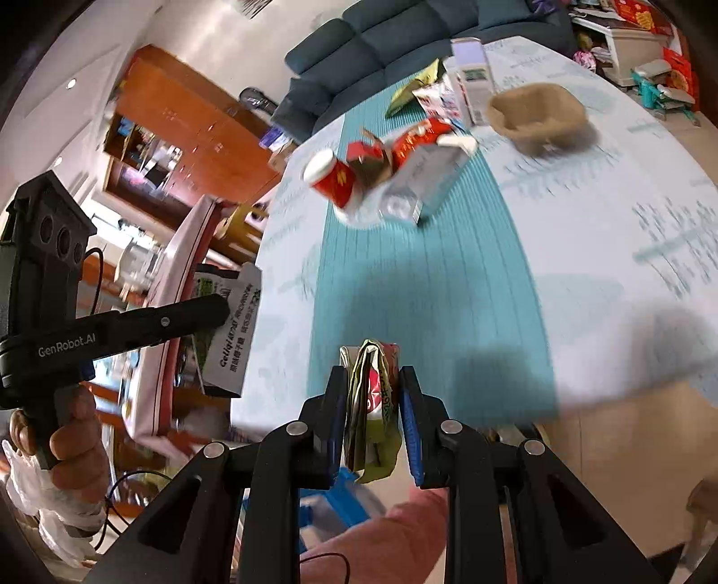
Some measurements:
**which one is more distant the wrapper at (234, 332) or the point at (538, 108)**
the point at (538, 108)

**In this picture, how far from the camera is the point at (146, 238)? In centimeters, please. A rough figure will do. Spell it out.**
three hundred twenty-two centimetres

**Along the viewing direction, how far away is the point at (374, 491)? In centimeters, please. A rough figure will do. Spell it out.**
eighty-five centimetres

